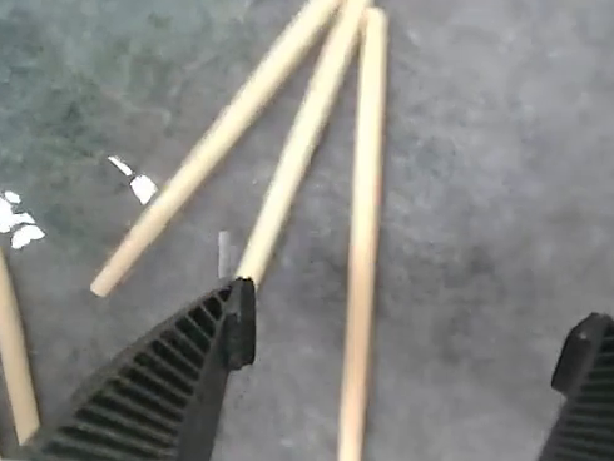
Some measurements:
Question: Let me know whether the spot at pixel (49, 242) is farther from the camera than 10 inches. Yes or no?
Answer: No.

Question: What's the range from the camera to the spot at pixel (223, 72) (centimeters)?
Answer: Approximately 13.8 centimeters.

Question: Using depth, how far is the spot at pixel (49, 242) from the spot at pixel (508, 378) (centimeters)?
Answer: Approximately 12.4 centimeters.

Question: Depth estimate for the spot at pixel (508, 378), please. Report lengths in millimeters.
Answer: Approximately 149 millimeters.

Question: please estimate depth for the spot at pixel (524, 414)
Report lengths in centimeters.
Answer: Approximately 15.1 centimeters.

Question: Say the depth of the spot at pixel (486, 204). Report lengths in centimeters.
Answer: Approximately 14.1 centimeters.

